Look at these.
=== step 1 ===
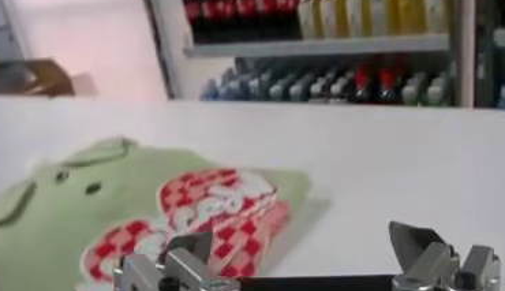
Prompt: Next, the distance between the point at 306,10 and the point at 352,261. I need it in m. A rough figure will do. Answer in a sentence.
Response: The distance from the point at 306,10 to the point at 352,261 is 1.1 metres.

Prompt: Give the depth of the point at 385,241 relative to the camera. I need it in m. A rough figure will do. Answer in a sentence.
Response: In camera coordinates, the point at 385,241 has a depth of 0.3 metres.

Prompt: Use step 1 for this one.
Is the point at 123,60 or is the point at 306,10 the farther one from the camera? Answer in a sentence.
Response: Between the point at 306,10 and the point at 123,60, the one that lies farther from the camera is the point at 123,60.

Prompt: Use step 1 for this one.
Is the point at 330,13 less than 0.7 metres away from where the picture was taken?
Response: no

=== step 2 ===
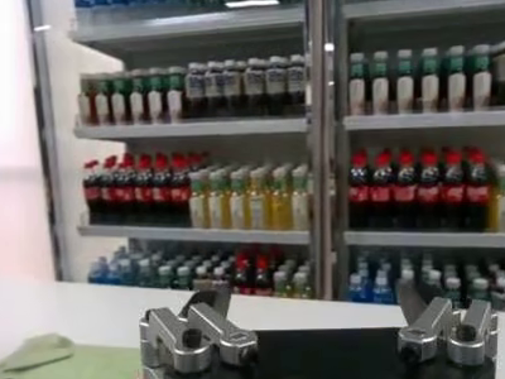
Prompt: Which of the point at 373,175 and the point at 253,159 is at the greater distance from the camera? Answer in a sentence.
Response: Between the point at 373,175 and the point at 253,159, the one lying at greater depth is the point at 253,159.

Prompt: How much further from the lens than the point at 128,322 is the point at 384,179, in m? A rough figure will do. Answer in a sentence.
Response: The point at 384,179 is more remote from the camera than the point at 128,322 by 0.7 metres.

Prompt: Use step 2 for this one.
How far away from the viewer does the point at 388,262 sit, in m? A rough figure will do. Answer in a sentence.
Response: The image puts the point at 388,262 at a depth of 1.4 metres.

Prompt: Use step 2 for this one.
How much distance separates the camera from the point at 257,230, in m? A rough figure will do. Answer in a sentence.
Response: Seen from the camera, the point at 257,230 lies at a depth of 1.4 metres.

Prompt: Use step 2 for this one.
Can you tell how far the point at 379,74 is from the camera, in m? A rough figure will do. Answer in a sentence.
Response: The point at 379,74 appears at a camera distance of 1.3 metres.

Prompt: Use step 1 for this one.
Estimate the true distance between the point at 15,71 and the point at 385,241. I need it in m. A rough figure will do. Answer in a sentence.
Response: Between the point at 15,71 and the point at 385,241, the distance is 3.3 metres.

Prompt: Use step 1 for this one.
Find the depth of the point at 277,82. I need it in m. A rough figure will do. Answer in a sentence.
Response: In camera coordinates, the point at 277,82 has a depth of 1.5 metres.

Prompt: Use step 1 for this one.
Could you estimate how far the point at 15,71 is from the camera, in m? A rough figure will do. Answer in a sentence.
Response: The estimated depth of the point at 15,71 from the camera is 3.1 metres.

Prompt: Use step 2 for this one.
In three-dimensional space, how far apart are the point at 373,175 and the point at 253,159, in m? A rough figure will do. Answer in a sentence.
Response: The 3D distance between the point at 373,175 and the point at 253,159 comes to 0.6 metres.

